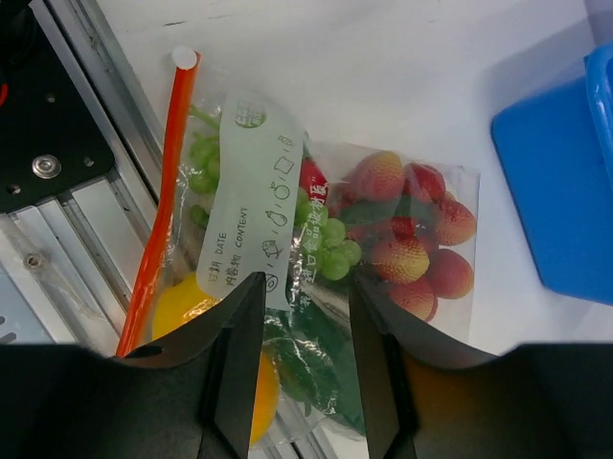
[request] For my depth test, please say which of the point at (x=141, y=257) and the point at (x=389, y=416) is the farther object. Use a full sentence.
[reply] Between the point at (x=389, y=416) and the point at (x=141, y=257), the one that lies farther from the camera is the point at (x=141, y=257).
[request] Estimate the distance that separates the point at (x=381, y=372) and the point at (x=389, y=416). Use a full sentence.
[reply] A straight line from the point at (x=381, y=372) to the point at (x=389, y=416) would be 1.0 cm long.
[request] distance between the point at (x=395, y=259) and the point at (x=420, y=57)? Use a full sentence.
[reply] A straight line from the point at (x=395, y=259) to the point at (x=420, y=57) would be 25.0 cm long.
[request] Camera-to-point at (x=279, y=212) range? Use a full sentence.
[reply] The point at (x=279, y=212) has a depth from the camera of 21.4 cm.
[request] Depth of the point at (x=420, y=57) from the viewer? Use a full sentence.
[reply] The range from the camera to the point at (x=420, y=57) is 38.9 cm.
[request] How far apart are the point at (x=265, y=414) and the point at (x=141, y=257) in real space, point to point? Use a full sentence.
[reply] distance from the point at (x=265, y=414) to the point at (x=141, y=257) is roughly 12.7 cm
[request] Looking at this photo, would you say the point at (x=395, y=259) is nearer to the camera than the point at (x=381, y=372)? Write 1 for yes and 0 for no.
[reply] 0
